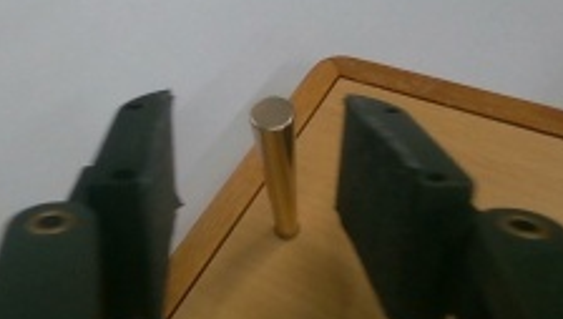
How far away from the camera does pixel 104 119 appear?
6.13 inches

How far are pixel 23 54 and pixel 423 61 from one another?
13.5 centimetres

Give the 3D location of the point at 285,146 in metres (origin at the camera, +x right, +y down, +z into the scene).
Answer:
(0.000, -0.002, 0.103)

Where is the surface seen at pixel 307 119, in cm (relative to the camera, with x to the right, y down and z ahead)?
(0.7, -1.2, 16.6)

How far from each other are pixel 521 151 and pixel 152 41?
11.5cm

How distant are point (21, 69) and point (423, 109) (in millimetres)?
122

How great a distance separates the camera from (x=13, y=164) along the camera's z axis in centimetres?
14.2

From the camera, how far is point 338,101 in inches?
6.72

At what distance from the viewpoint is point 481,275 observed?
76mm

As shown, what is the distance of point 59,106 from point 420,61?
12.5cm

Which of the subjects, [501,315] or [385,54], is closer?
[501,315]

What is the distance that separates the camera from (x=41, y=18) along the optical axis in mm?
166

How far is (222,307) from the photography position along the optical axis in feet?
0.398

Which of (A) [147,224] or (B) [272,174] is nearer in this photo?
(A) [147,224]

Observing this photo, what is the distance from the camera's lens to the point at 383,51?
19.8cm

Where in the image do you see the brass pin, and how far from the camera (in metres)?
[275, 164], 0.107 metres

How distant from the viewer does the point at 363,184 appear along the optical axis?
102 mm

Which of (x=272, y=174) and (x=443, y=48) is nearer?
(x=272, y=174)
